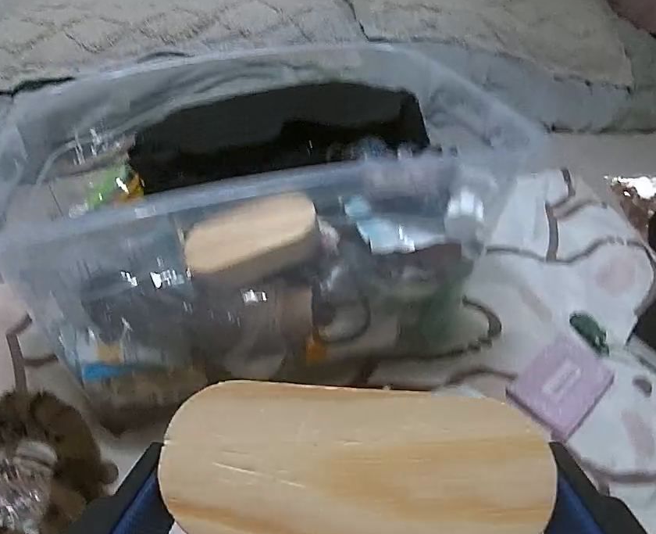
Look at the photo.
Looking at the spot at (x=644, y=271) and the spot at (x=270, y=439), what sits nearer the lens is the spot at (x=270, y=439).
Between the spot at (x=490, y=166) and the spot at (x=525, y=3), the one that comes first in depth is the spot at (x=490, y=166).
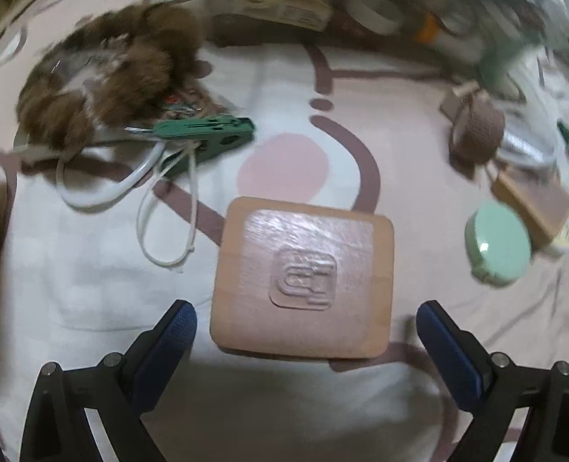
Looking at the spot at (x=402, y=415) and the spot at (x=406, y=33), what sits nearer the lens is the spot at (x=402, y=415).
Between the spot at (x=241, y=224) and the spot at (x=225, y=44), the one that comes first in depth is the spot at (x=241, y=224).
